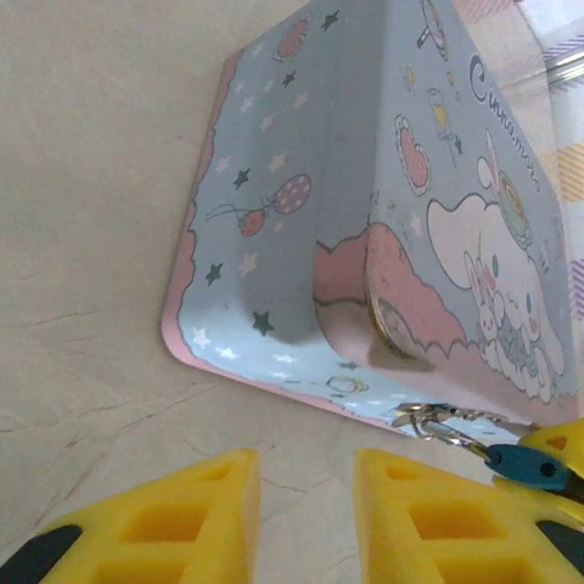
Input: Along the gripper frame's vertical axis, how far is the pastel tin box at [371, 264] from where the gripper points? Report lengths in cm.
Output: up: 3.6
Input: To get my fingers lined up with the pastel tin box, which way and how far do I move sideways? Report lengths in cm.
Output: right: 1.3
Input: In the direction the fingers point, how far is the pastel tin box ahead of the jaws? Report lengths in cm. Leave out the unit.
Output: 2.0
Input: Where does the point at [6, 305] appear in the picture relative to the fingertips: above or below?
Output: above
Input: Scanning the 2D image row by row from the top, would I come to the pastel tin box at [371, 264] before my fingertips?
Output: yes
